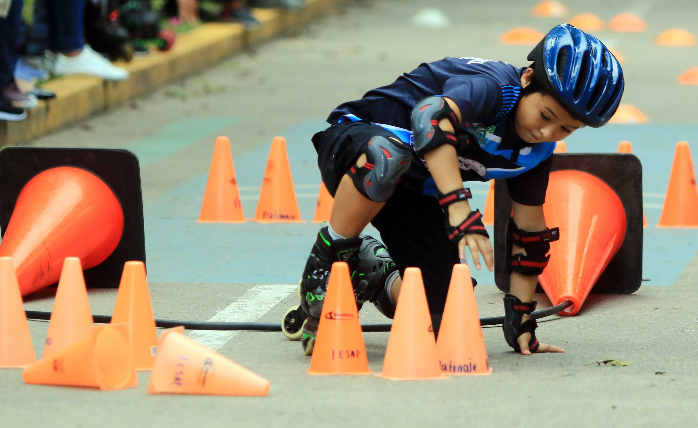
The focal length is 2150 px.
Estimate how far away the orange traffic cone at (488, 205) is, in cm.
1441.4
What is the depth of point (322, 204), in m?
14.594
